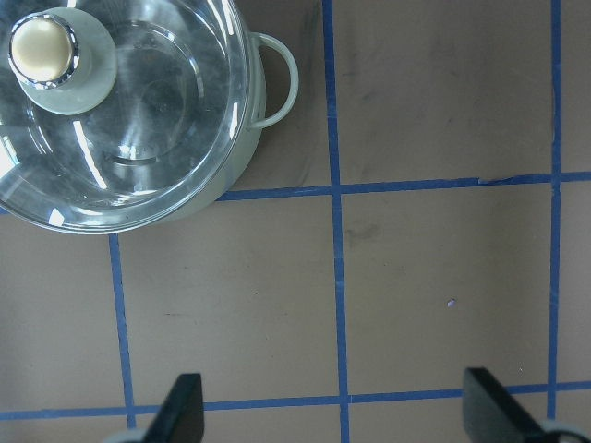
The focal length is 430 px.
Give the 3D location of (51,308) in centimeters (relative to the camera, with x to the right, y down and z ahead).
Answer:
(-27.5, 9.9, 46.9)

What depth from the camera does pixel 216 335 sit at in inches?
18.64

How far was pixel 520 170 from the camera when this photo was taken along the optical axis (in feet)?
1.485

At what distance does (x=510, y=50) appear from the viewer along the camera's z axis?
17.22 inches

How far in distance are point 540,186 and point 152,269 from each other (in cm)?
42.6

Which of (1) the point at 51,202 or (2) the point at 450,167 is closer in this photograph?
(1) the point at 51,202

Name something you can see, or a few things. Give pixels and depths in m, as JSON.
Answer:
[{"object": "lid", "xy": [156, 119], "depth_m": 0.379}]

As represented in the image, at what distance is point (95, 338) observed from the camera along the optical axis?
0.473m

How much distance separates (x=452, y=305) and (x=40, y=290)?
17.81 inches

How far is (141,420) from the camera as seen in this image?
48.5 centimetres

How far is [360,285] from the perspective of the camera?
467mm

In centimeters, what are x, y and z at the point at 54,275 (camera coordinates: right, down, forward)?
(-27.0, 6.2, 46.4)

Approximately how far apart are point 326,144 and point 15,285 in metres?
0.373

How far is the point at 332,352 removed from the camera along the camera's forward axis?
0.476m

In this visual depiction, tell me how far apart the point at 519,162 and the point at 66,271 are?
501 mm

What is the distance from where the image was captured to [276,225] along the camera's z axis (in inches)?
18.07

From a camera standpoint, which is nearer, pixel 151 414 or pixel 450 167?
pixel 450 167
